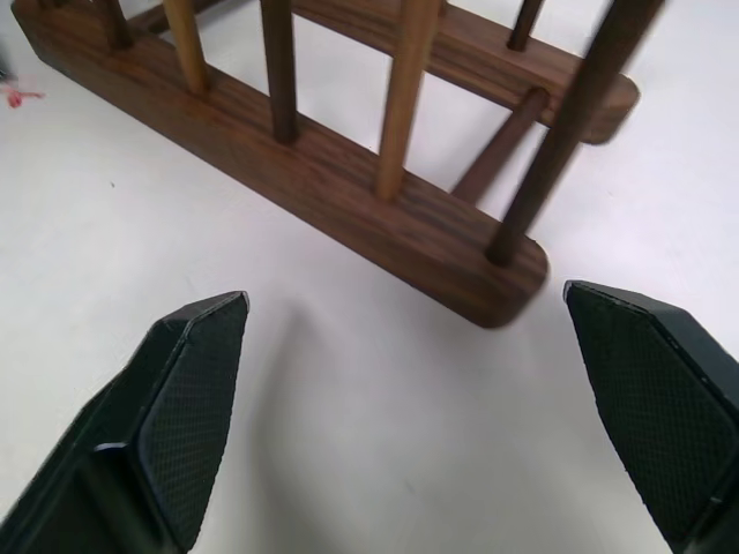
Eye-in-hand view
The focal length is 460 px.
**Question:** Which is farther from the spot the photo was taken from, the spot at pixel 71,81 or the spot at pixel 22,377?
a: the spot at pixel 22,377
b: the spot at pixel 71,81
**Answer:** b

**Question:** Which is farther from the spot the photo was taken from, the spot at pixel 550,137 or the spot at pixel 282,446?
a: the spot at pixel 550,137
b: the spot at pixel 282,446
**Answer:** b

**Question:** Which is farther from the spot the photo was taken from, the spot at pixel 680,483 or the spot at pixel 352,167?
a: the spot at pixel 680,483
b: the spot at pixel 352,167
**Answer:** b

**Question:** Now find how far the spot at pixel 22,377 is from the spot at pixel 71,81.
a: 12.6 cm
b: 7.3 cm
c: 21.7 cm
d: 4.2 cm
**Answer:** a

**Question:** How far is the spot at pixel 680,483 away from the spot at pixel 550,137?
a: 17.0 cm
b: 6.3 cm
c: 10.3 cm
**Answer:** b

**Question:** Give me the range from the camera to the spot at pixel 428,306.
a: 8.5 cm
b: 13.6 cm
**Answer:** b

